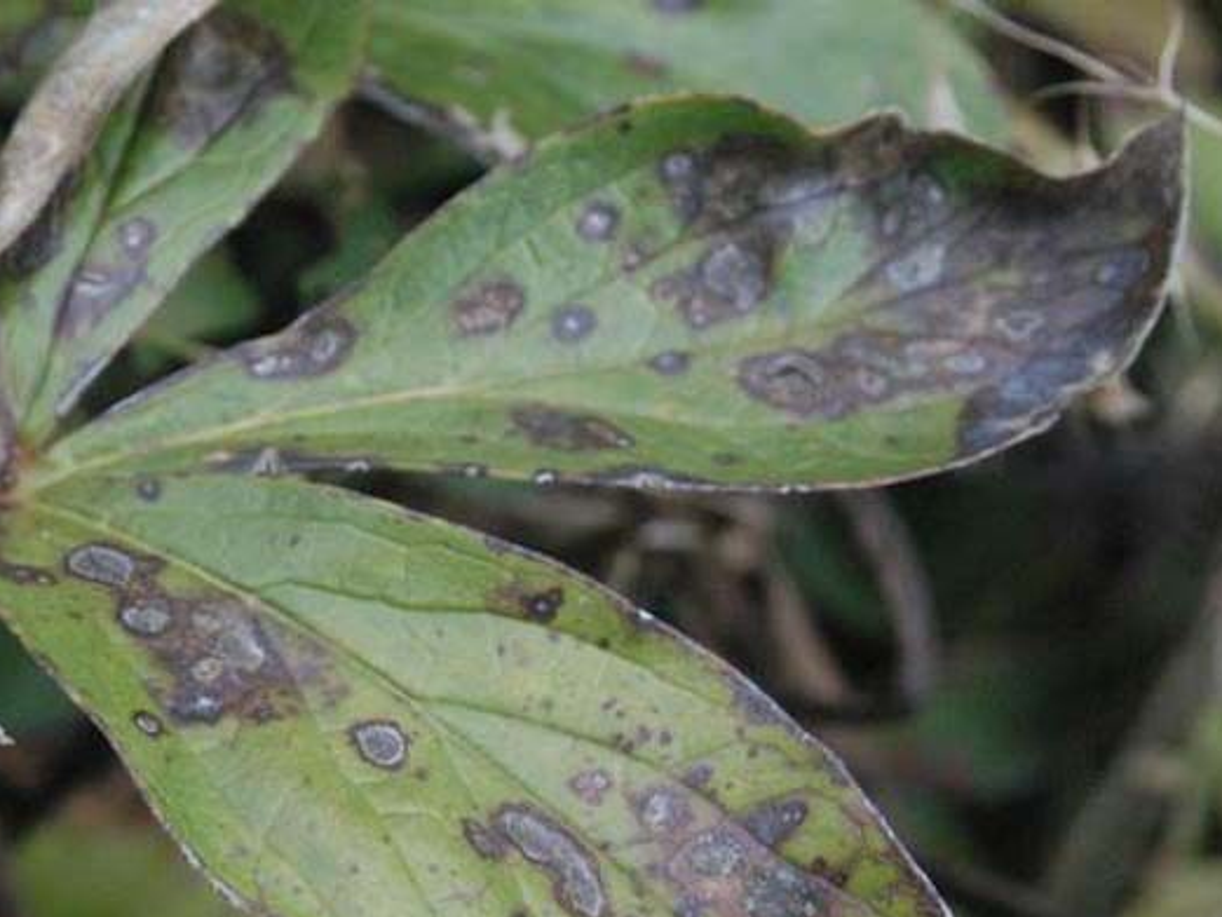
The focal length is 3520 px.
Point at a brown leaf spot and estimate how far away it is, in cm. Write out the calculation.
Location: (550, 857)
Endpoints: (496, 810), (608, 911)
Apparent span = sqrt((608 - 496)^2 + (911 - 810)^2) = 151 px
True span ≈ 1.2 cm
Depth = focal length * true span / apparent span = 3520 * 1.2 / 151 = 28.0 cm
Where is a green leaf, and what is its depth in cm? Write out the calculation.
Location: (697, 315)
Endpoints: (59, 446), (1176, 231)
Apparent span = sqrt((1176 - 59)^2 + (446 - 231)^2) = 1138 px
True span ≈ 10.0 cm
Depth = focal length * true span / apparent span = 3520 * 10.0 / 1138 = 30.9 cm
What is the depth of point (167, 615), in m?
0.290
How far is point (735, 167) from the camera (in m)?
0.314
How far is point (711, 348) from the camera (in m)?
0.310
